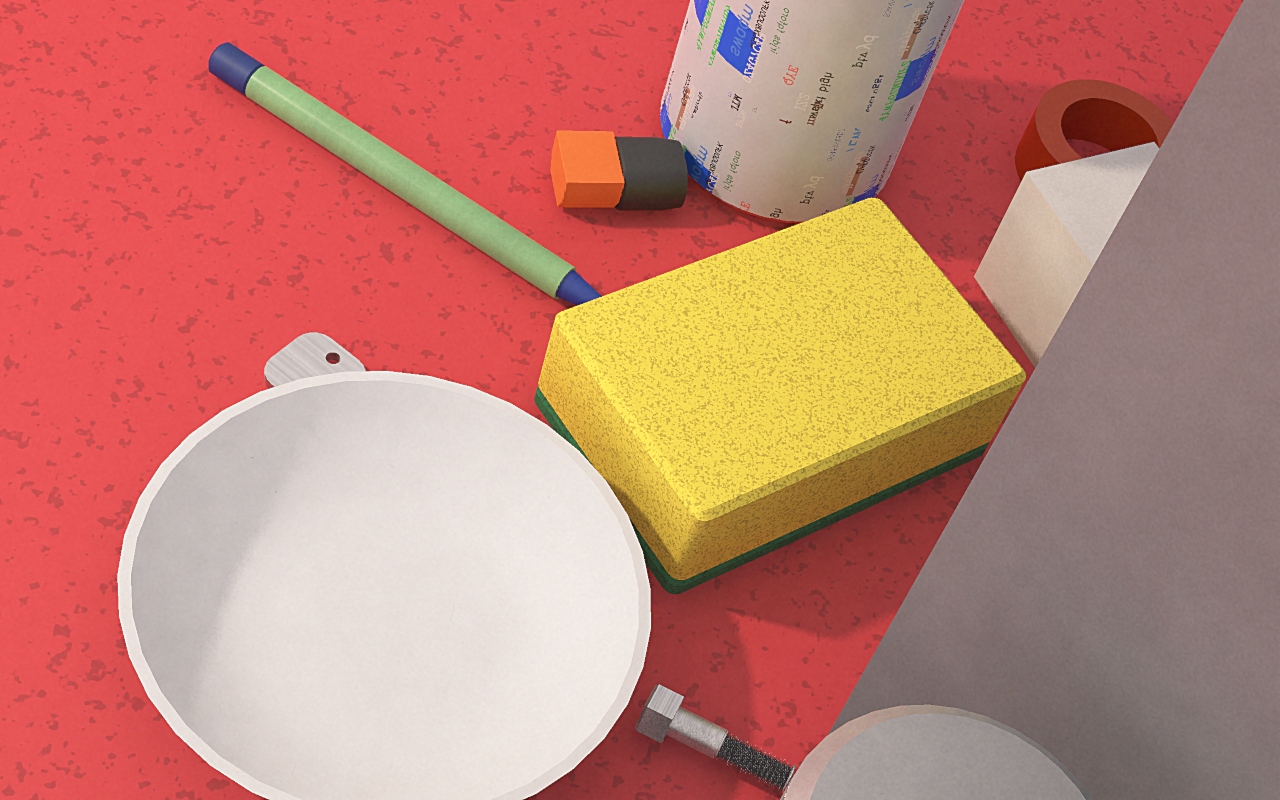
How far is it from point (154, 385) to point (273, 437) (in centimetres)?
4.5

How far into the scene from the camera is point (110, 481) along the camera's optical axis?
531 millimetres

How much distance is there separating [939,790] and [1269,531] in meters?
0.076

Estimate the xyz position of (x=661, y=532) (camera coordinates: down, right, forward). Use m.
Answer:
(0.034, 0.005, 0.533)

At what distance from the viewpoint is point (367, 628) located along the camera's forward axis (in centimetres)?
51.5

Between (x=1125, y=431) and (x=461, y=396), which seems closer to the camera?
(x=1125, y=431)

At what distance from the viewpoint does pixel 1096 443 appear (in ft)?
1.265

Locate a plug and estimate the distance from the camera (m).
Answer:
(618, 171), 0.608 m

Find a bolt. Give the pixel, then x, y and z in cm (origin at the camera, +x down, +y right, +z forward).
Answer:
(706, 737), at (8.2, 1.6, 50.9)

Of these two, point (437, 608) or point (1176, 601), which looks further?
point (437, 608)

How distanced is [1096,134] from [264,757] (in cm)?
34.8

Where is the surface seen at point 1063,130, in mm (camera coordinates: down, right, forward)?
(-86, 136, 673)

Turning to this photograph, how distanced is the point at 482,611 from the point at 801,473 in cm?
8.7

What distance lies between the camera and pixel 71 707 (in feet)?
1.613

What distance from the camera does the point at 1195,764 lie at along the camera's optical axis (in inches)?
15.71

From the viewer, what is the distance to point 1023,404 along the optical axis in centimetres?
39.8

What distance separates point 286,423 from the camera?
0.527 meters

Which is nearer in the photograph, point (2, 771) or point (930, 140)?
point (2, 771)

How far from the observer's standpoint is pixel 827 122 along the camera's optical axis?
59.2 centimetres
